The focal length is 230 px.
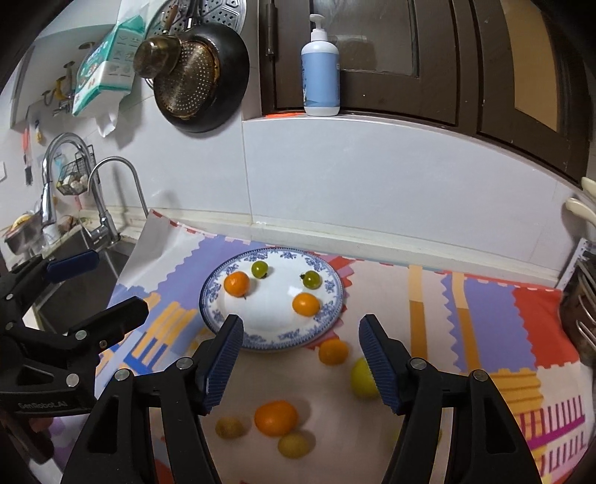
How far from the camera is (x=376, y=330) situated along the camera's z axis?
9.6cm

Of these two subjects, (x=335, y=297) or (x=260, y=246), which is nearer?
(x=335, y=297)

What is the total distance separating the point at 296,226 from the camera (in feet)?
1.40

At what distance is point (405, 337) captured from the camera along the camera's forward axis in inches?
10.66

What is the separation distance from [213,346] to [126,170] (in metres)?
0.68

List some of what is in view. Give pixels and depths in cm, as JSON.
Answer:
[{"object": "large orange", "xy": [276, 418], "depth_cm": 16.7}, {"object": "bright patchwork mat", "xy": [484, 309], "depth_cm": 28.8}, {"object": "yellow-green fruit", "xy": [363, 378], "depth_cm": 19.6}, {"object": "smaller orange", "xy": [333, 351], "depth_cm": 23.7}, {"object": "curved tap", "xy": [134, 171], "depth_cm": 35.0}]

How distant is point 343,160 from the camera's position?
33.0 centimetres

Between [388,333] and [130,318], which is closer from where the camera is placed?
[130,318]

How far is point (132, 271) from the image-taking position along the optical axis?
39.0 cm

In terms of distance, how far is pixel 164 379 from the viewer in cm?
6.1

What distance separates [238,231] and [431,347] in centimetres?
40.3

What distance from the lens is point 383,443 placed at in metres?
0.16

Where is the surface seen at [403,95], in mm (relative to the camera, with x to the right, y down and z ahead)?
(171, -270, 288)

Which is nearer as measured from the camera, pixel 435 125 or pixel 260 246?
pixel 435 125

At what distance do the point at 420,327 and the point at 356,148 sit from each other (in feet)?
0.91

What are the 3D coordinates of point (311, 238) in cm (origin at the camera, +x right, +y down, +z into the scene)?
(1.8, -3.2, 41.2)

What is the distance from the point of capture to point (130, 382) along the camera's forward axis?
55 mm

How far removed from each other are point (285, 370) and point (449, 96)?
1.584 feet
